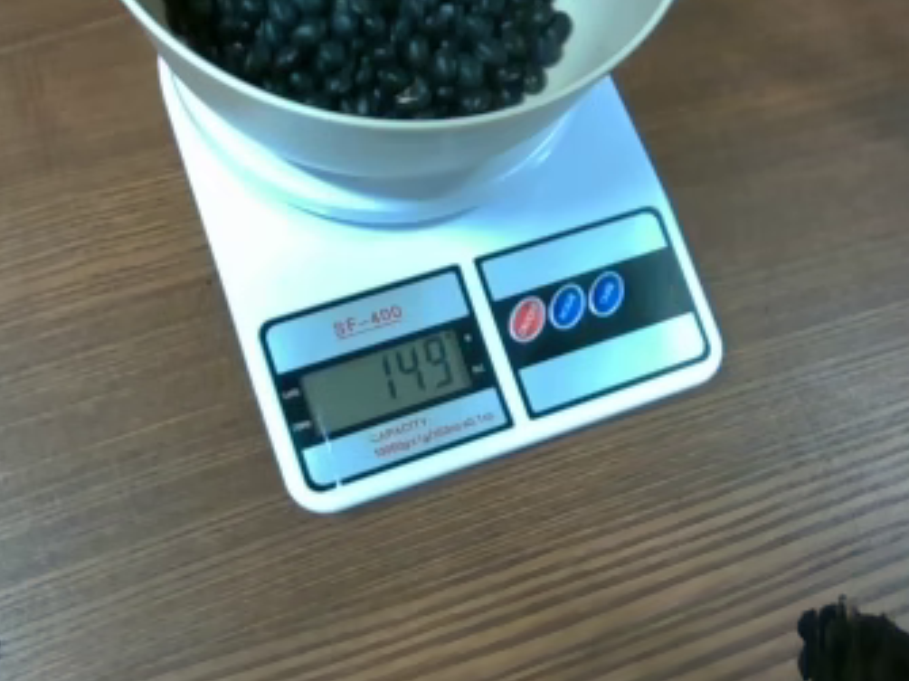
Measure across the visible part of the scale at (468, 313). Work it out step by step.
True size ≈ 15.1 cm
Edges: (228, 295), (647, 155)
Size in pixels = sqrt((647 - 228)^2 + (295 - 155)^2) = 442 px
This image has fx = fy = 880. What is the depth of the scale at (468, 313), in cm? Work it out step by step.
Depth = focal length * true size / size in pixels = 880 * 15.1 / 442 = 30.1 cm
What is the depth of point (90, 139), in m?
0.311
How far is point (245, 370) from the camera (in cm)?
29.3
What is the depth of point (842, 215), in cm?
33.5
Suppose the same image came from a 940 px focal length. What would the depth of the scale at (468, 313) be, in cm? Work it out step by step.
Depth = focal length * true size / size in pixels = 940 * 15.1 / 442 = 32.1 cm
